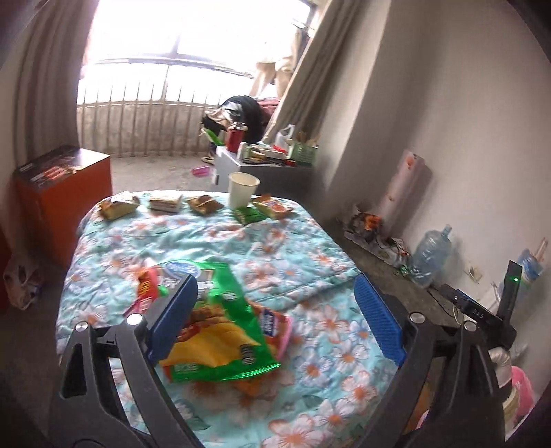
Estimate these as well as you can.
Of the paper cup and the floral bed cover, the one sitting further away is the paper cup.
The estimated depth of the green packet located at x=220, y=344 from the camera is 21.2 cm.
Measured end to end, the paper cup is approximately 8.9 cm.
